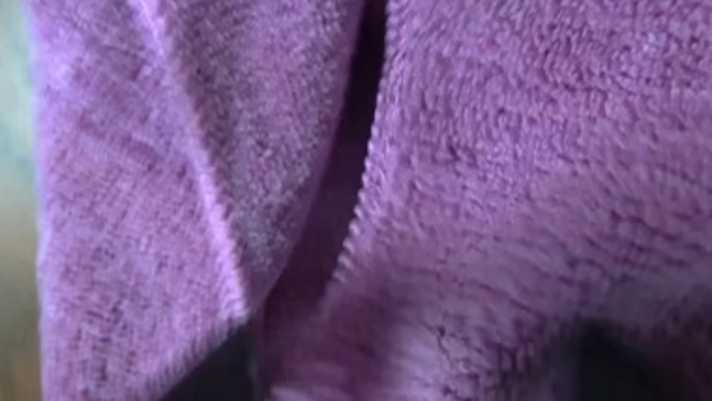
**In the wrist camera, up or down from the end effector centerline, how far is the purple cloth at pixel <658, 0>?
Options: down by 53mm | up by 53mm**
up by 53mm

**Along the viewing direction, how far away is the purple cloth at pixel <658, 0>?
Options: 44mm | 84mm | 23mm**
84mm

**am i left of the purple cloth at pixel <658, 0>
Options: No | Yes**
Yes

